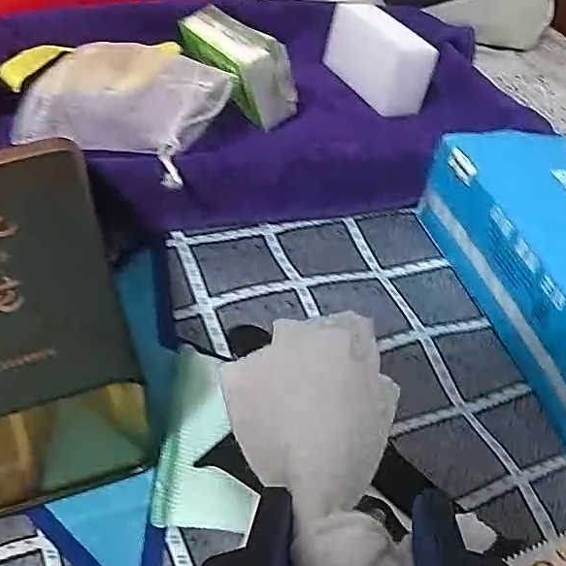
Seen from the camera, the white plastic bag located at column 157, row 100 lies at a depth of 26.6 centimeters.
